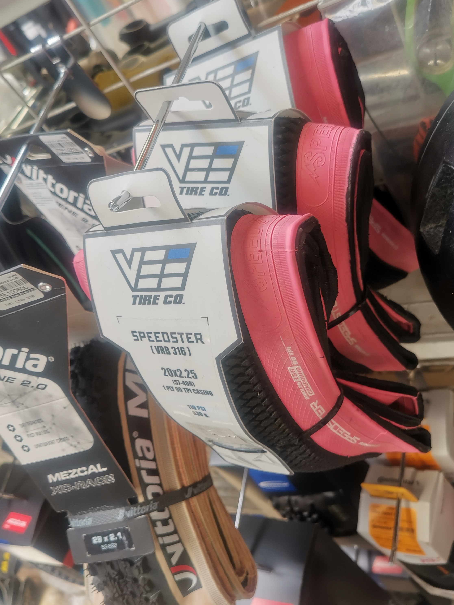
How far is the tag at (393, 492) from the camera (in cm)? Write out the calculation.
Edges: (362, 488), (414, 495)
True span ≈ 6.7 cm
Apparent span = √((414 − 362)² + (495 − 488)²) = 52 px
Focal length ≈ 580 px
Distance = focal length × true span ÷ apparent span = 580 × 6.7 ÷ 52 = 74.7 cm
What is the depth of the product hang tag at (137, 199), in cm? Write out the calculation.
Edges: (90, 202), (175, 193)
True span ≈ 4.2 cm
Apparent span = √((175 − 90)² + (202 − 193)²) = 85 px
Distance = focal length × true span ÷ apparent span = 580 × 4.2 ÷ 85 = 28.7 cm
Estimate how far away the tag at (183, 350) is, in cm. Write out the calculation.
Edges: (171, 223), (233, 463)
True span ≈ 13.9 cm
Apparent span = √((233 − 171)² + (463 − 223)²) = 248 px
Distance = focal length × true span ÷ apparent span = 580 × 13.9 ÷ 248 = 32.5 cm
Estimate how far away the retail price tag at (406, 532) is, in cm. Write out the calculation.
Edges: (370, 504), (425, 554)
True span ≈ 9.7 cm
Apparent span = √((425 − 370)² + (554 − 504)²) = 74 px
Distance = focal length × true span ÷ apparent span = 580 × 9.7 ÷ 74 = 76.0 cm
